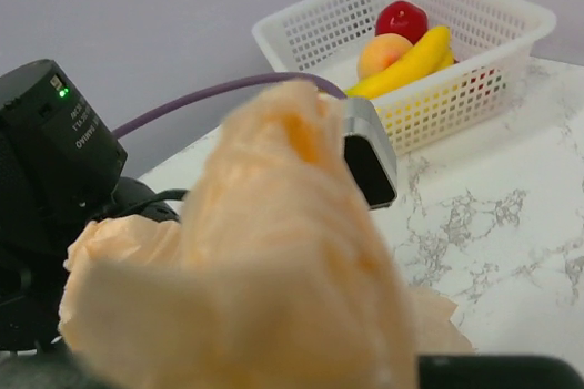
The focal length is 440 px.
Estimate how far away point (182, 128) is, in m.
0.72
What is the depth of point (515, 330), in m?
0.32
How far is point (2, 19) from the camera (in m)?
0.53
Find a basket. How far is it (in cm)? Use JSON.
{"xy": [316, 37], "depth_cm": 68.1}
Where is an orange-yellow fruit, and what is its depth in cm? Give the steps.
Pixel: (385, 49)
Edges: (357, 72), (400, 36)
Size in pixels = √((400 - 357)² + (72 - 36)²) = 56 px
True size ≈ 6.8 cm
Distance = focal length × true size / size in pixels = 440 × 6.8 / 56 = 53.4 cm
